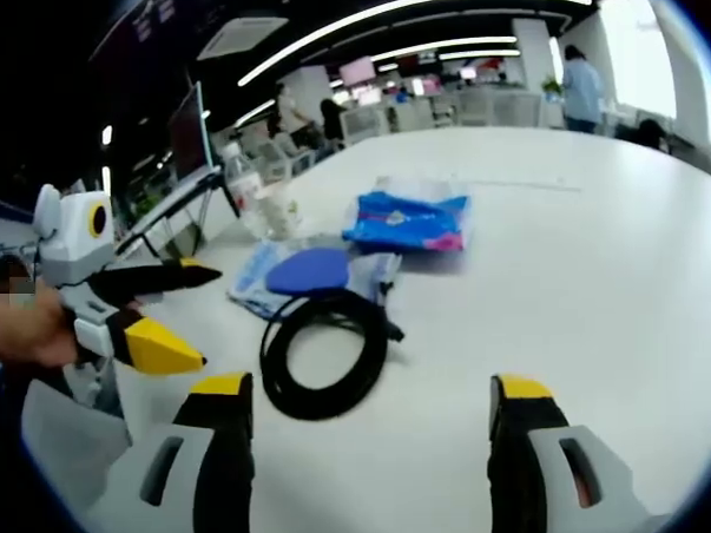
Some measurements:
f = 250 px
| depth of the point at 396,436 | 0.125 meters. |
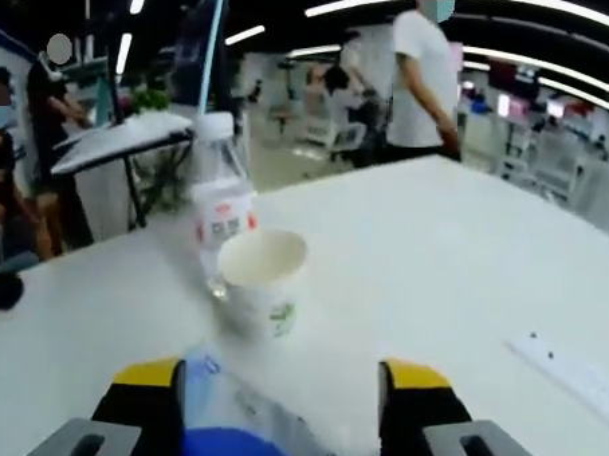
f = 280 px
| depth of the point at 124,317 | 0.242 meters. |
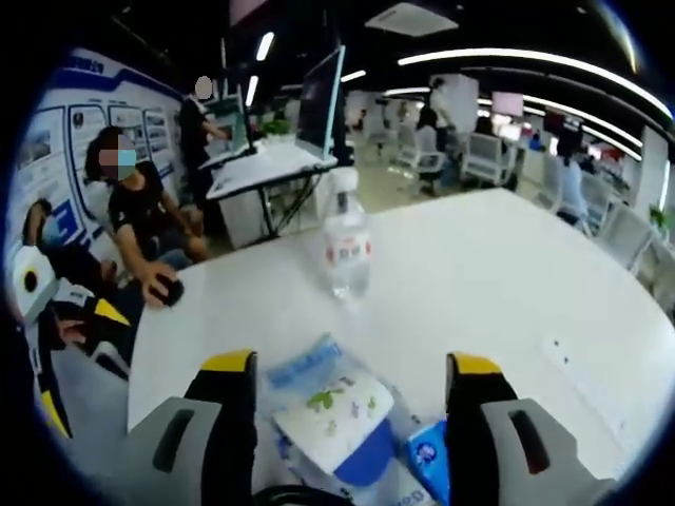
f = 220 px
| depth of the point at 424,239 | 0.438 meters. |
